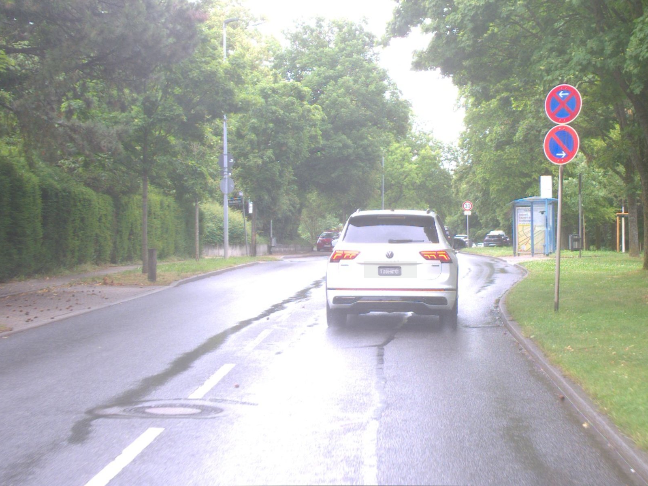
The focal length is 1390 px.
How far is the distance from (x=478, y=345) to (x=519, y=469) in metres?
7.97

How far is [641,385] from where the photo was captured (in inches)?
445

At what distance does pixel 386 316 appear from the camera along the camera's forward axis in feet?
58.6

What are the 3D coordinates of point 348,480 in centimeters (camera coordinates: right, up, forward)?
(14, -135, 796)

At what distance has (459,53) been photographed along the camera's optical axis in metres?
22.9

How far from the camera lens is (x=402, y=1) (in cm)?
2568

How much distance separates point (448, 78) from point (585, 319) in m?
8.38

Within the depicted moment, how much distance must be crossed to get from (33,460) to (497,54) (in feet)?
59.4

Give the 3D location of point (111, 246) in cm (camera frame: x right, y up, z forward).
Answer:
(-612, -9, 3995)

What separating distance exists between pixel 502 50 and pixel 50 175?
1158 cm

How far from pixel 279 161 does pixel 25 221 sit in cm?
2732

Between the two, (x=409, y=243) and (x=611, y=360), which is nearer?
(x=611, y=360)

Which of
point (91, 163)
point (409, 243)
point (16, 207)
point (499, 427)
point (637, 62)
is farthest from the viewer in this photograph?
point (91, 163)

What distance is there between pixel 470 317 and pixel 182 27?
10363 millimetres

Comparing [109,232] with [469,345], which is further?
[109,232]

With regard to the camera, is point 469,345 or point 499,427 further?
point 469,345

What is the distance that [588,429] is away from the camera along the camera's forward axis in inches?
400

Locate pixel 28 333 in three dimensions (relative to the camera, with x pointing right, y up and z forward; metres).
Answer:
(-3.78, -1.15, 17.80)

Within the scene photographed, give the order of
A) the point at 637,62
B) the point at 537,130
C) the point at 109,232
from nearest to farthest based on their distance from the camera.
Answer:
the point at 637,62
the point at 109,232
the point at 537,130

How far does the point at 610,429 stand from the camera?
9926 millimetres

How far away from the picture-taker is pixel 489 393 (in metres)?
12.0

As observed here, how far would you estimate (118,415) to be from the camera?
1050 cm

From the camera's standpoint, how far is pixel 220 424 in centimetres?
1010
